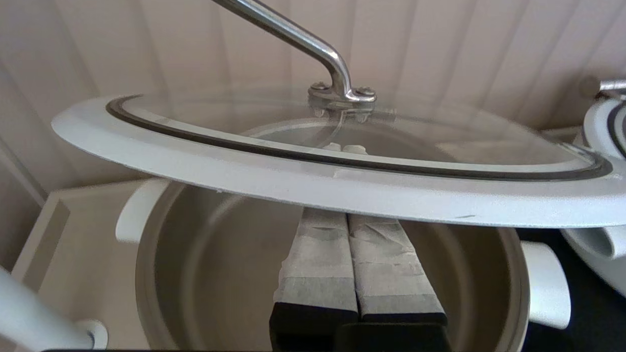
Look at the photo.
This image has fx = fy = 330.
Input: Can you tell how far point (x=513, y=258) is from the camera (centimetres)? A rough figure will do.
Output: 25 cm
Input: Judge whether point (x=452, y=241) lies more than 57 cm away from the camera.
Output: no
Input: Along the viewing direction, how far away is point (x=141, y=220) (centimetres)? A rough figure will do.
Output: 31 cm
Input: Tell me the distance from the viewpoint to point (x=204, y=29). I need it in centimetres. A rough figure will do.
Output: 34 cm
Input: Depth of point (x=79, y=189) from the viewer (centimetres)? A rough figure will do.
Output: 44 cm
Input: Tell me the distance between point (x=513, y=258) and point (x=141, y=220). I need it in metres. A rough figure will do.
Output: 0.32 m
